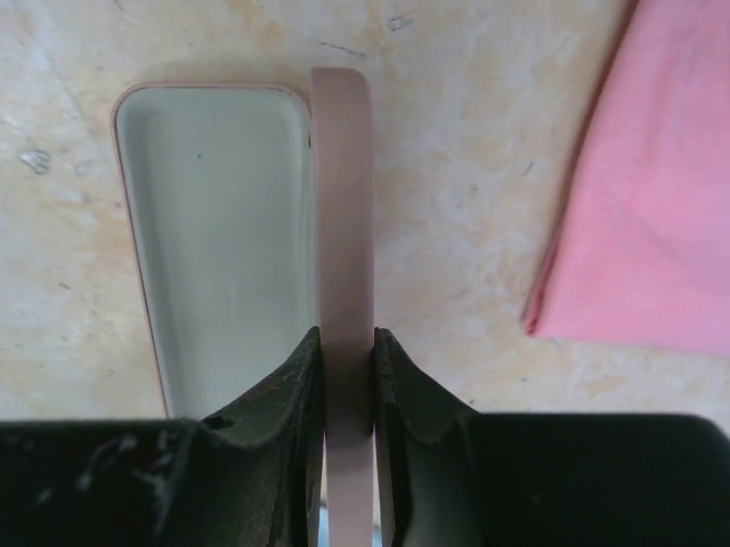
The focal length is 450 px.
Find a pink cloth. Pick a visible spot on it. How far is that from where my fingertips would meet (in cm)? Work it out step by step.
Where the fingertips would meet: at (353, 338), depth ≈ 14.9 cm
Pink cloth: at (634, 274), depth ≈ 22.9 cm
Forward = object depth − fingertip depth = 22.9 − 14.9 = 8.0 cm
Right of the fingertips ≈ 14.3 cm
Down from the fingertips ≈ -2.2 cm
Total distance = √(forward² + right² + down²) = √(8.0² + 14.3² + (-2.2)²) = 16.5 cm
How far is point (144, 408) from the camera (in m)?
0.200
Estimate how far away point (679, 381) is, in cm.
30.8
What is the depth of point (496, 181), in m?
0.214
